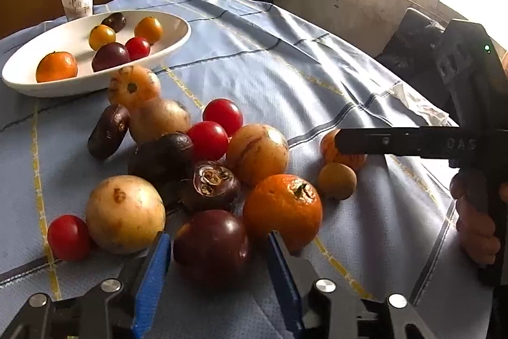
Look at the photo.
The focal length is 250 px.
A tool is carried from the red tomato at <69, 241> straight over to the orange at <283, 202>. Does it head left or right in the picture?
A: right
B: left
A

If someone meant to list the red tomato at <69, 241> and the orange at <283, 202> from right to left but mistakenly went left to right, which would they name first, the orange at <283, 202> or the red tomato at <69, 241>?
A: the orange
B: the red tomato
B

